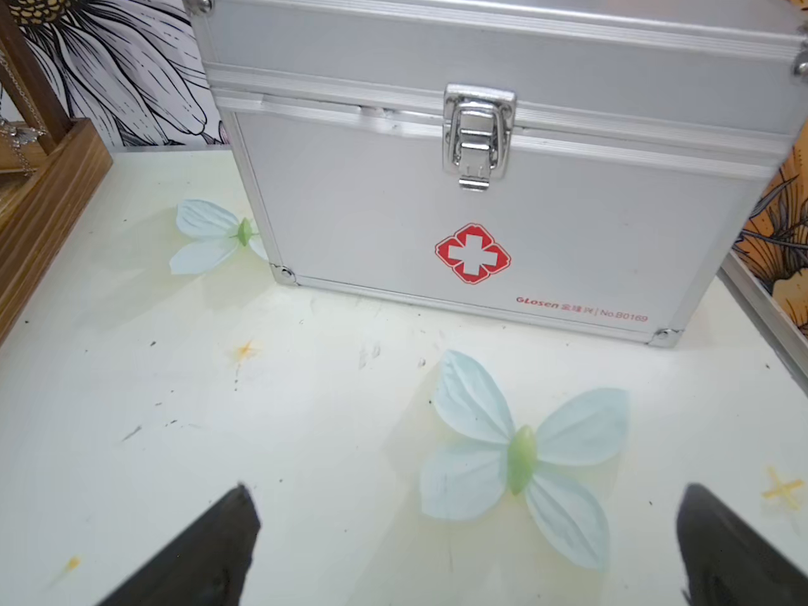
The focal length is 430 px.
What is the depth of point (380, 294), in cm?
26.8
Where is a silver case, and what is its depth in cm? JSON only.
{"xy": [663, 71], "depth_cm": 16.0}
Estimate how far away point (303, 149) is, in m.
0.208
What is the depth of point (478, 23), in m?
0.162
